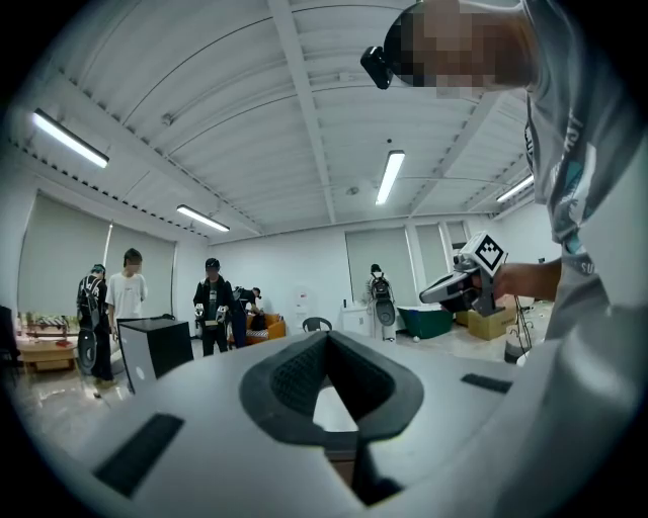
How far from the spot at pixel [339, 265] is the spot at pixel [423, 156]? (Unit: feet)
8.4 feet.

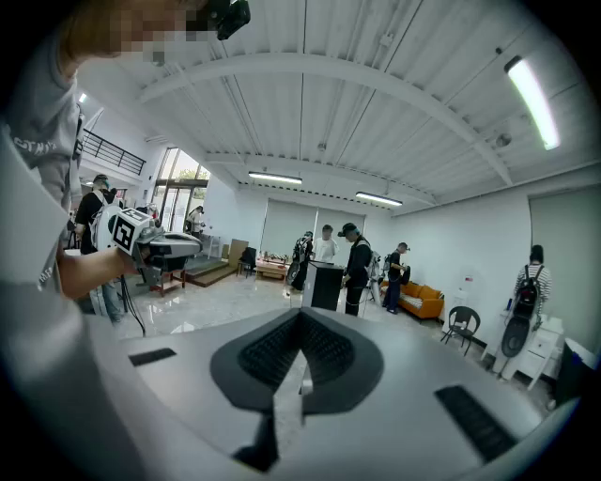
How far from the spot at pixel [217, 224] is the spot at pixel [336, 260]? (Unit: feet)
13.5 feet.

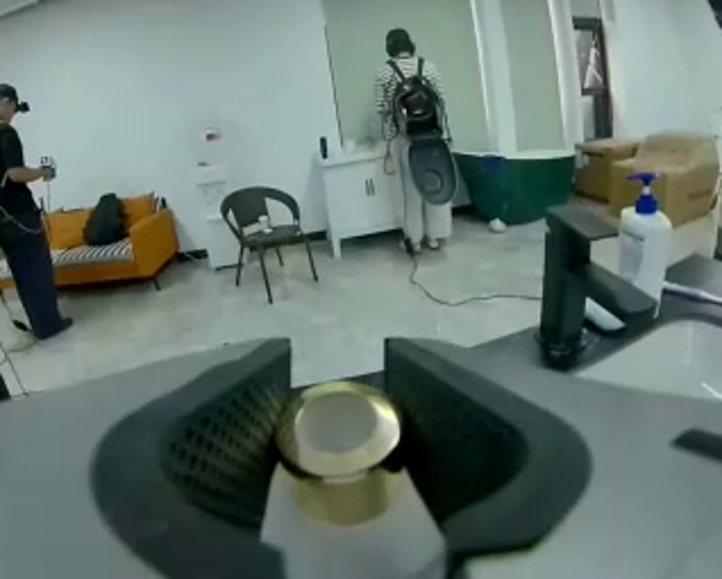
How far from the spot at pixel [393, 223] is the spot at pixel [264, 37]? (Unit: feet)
6.1 feet.

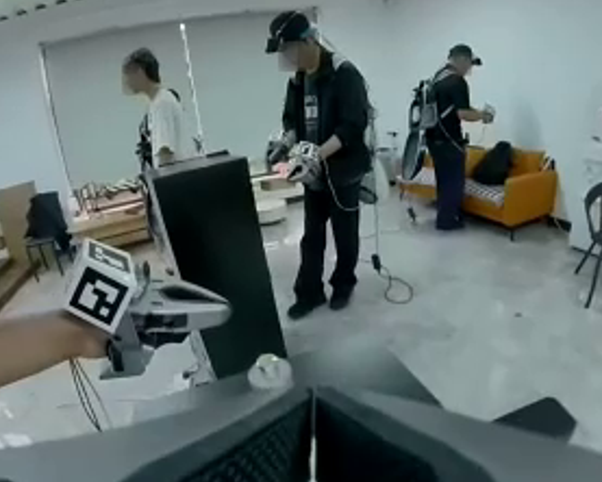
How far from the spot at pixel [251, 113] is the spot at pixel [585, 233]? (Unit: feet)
12.0 feet.

